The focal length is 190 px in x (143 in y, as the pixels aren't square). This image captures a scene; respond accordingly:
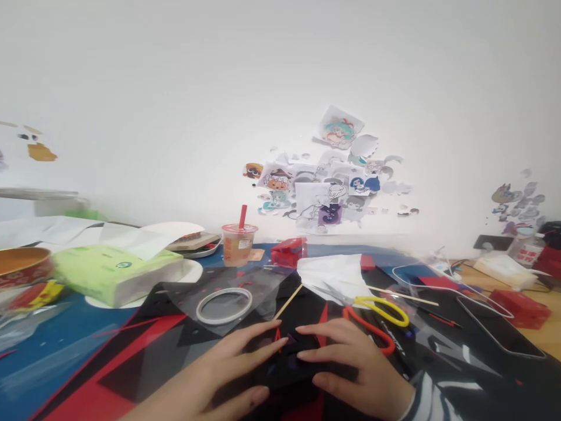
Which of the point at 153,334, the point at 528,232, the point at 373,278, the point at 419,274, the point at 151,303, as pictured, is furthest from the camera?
the point at 528,232

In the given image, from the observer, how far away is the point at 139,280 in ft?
1.30

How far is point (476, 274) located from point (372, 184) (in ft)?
2.17

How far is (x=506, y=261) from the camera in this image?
1.808 feet

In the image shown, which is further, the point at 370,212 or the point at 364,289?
the point at 370,212

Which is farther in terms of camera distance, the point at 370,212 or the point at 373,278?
the point at 370,212

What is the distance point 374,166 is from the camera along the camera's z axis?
588mm

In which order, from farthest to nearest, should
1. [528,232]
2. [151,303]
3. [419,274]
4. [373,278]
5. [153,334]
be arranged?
[528,232], [419,274], [373,278], [151,303], [153,334]

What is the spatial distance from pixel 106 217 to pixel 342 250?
0.94m

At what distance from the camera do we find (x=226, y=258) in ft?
1.71

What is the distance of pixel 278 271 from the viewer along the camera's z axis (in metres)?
0.49

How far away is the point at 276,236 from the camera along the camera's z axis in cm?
70.6

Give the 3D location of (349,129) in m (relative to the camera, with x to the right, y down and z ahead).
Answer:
(0.215, -0.339, 0.548)

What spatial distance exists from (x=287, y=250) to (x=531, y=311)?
63.0 cm

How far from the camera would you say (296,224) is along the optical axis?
0.68 metres

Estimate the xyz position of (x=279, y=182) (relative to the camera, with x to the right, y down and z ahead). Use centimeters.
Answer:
(0.1, -12.3, 63.8)

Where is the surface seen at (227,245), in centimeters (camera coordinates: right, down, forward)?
(-12.7, 11.6, 51.3)

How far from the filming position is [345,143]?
565 mm

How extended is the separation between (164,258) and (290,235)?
37.0 cm

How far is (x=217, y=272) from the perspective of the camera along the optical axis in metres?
0.49

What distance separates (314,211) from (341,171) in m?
0.21

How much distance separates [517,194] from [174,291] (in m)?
1.23

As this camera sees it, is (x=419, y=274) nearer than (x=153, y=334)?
No
